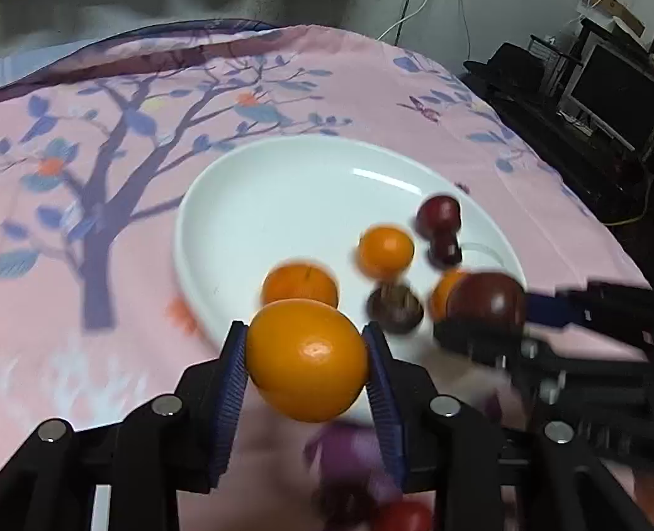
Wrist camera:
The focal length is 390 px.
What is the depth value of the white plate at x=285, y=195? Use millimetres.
300 millimetres.

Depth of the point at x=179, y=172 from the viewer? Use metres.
0.301 metres.

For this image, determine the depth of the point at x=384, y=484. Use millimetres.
181 millimetres.

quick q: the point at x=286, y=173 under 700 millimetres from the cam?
Yes.

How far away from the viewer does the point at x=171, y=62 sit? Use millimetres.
441 millimetres.

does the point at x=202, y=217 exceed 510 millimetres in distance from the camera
No.

